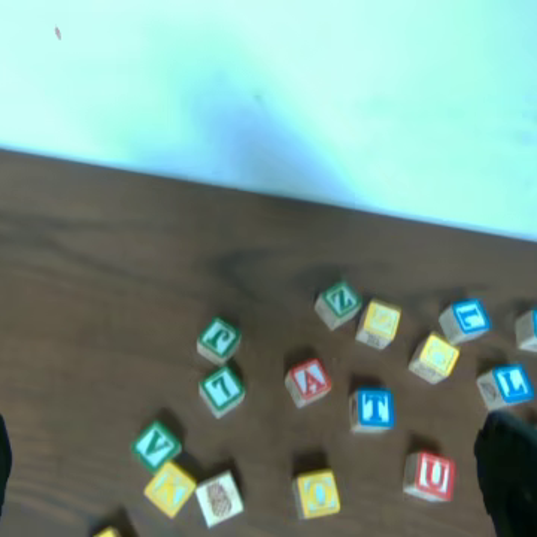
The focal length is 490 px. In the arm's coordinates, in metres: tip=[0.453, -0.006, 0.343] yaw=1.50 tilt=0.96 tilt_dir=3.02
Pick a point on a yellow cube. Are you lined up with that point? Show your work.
Yellow cube: pixel (316, 492)
Where the gripper would land if it went straight down: (203, 507)
Offset right in the picture ≈ 0.090 m
Offset up in the picture ≈ 0.012 m
Picture right, in the arm's axes = (cos(yaw), sin(yaw)) = (cos(1.50), sin(1.50)) = (0.071, 0.997)
Picture up, in the arm's axes = (-sin(yaw), cos(yaw)) = (-0.997, 0.071)
Move = offset right * picture right + offset up * picture up = 0.090 * (0.071, 0.997) + 0.012 * (-0.997, 0.071) = (-0.006, 0.091) m
Target = tip + move = (0.453, -0.006) + (-0.006, 0.091) = (0.447, 0.085) m
Distance to move = sqrt((-0.006)^2 + 0.091^2) = 0.091 m
Lined up (within 0.02 m)? 0.091 >= 0.02, so no
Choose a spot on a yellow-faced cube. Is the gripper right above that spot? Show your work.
Yellow-faced cube: pixel (170, 487)
Where the gripper would land if it went straight down: (203, 507)
Offset right in the picture ≈ -0.026 m
Offset up in the picture ≈ 0.014 m
Picture right, in the arm's axes = (cos(yaw), sin(yaw)) = (cos(1.50), sin(1.50)) = (0.071, 0.997)
Picture up, in the arm's axes = (-sin(yaw), cos(yaw)) = (-0.997, 0.071)
Move = offset right * picture right + offset up * picture up = -0.026 * (0.071, 0.997) + 0.014 * (-0.997, 0.071) = (-0.016, -0.025) m
Target = tip + move = (0.453, -0.006) + (-0.016, -0.025) = (0.437, -0.031) m
Distance to move = sqrt((-0.016)^2 + (-0.025)^2) = 0.030 m
Lined up (within 0.02 m)? 0.030 >= 0.02, so no
